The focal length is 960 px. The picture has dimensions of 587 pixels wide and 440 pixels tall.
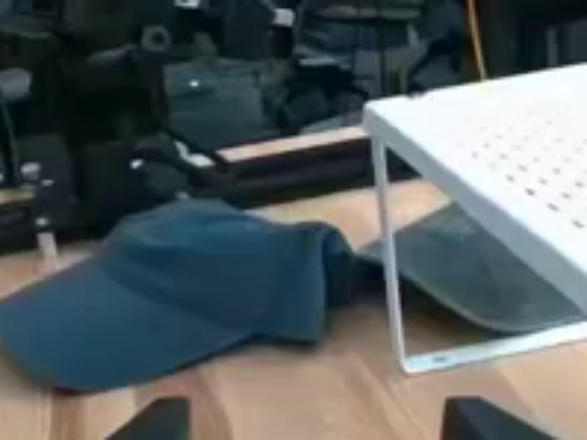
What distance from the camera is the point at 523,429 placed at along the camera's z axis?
3.71 inches

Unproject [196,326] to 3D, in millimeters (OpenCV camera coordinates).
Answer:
(-54, 59, 522)

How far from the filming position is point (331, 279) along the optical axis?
54.1 centimetres

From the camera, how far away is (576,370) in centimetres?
47.2

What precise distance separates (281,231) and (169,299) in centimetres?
7.3

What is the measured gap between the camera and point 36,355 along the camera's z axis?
517 mm

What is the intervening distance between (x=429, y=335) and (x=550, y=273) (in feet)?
0.827

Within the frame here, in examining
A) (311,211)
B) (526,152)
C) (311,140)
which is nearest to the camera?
(526,152)

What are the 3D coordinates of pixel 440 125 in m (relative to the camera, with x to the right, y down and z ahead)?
(0.058, -0.037, 0.388)

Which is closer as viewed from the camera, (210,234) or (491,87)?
(491,87)

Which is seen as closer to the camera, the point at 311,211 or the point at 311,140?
the point at 311,211

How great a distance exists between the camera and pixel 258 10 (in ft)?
1.824

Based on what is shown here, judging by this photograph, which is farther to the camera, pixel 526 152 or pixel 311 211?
pixel 311 211

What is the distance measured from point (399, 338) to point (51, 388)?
190mm

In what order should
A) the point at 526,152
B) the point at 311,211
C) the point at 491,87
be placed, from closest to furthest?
the point at 526,152
the point at 491,87
the point at 311,211

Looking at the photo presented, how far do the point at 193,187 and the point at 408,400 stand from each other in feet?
1.147

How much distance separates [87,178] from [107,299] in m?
0.215

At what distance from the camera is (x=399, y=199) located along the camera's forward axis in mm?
734

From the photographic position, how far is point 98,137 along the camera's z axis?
0.725 metres

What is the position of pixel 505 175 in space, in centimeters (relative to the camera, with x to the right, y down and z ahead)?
(7.0, -1.4, 32.2)

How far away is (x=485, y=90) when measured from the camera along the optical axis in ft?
1.393

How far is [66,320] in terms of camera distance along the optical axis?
530 mm

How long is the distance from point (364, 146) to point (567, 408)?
432mm
